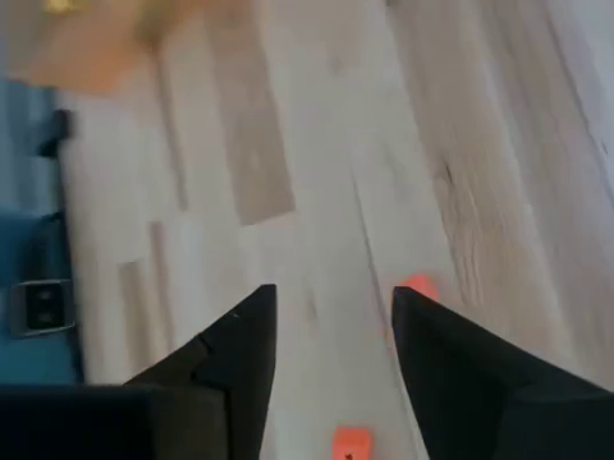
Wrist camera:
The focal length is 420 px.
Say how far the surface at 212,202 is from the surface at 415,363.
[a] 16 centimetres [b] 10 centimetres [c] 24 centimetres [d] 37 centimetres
[c]
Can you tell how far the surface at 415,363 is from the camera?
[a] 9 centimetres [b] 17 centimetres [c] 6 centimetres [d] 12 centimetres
[a]
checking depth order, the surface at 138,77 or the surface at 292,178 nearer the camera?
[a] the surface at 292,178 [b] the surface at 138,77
[a]
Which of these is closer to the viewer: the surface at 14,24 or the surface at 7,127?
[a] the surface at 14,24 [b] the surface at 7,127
[a]
